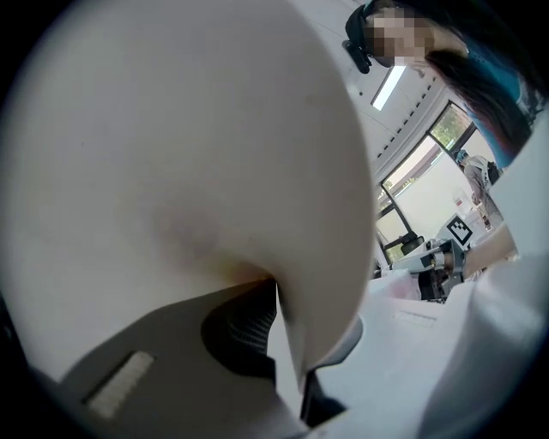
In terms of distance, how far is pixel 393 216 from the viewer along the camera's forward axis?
8.320 ft

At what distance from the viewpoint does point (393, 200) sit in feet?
7.960

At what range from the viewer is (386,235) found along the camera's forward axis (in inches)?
109.02

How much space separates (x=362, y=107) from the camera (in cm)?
134.1

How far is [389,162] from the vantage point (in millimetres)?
2224

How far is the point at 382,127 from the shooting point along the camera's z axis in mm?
1650
